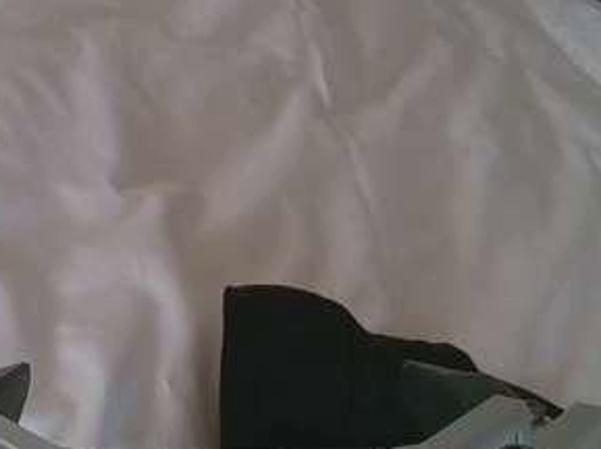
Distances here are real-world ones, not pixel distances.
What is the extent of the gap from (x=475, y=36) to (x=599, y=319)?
559 millimetres

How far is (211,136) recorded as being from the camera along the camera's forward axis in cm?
51.3

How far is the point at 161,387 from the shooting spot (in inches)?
12.76

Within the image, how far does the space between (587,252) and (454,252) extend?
0.188 m

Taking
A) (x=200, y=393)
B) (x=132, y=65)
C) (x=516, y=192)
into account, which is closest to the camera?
(x=200, y=393)

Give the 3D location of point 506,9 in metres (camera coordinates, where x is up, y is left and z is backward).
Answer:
(0.349, -0.327, -1.376)

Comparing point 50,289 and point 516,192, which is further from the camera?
point 516,192

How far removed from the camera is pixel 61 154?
0.408m

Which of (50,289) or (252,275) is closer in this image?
(50,289)

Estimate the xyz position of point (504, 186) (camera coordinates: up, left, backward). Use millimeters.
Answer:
(33, -169, -729)

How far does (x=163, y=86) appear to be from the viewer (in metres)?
0.527

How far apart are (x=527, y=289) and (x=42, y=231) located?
0.365 metres

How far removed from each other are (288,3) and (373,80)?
0.110 meters

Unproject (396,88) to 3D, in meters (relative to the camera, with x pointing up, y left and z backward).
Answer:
(0.127, -0.086, -0.779)

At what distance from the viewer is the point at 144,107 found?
494 mm

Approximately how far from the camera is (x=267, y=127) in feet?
1.839

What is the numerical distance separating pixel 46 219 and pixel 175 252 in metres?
0.066

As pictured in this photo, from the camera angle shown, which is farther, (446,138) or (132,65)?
(446,138)

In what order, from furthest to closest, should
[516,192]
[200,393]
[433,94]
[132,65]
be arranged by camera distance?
[433,94], [516,192], [132,65], [200,393]

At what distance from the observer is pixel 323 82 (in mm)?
683

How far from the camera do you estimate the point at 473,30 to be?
112.5 centimetres

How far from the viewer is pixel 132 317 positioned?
0.348 meters

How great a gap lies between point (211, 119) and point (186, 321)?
7.79 inches
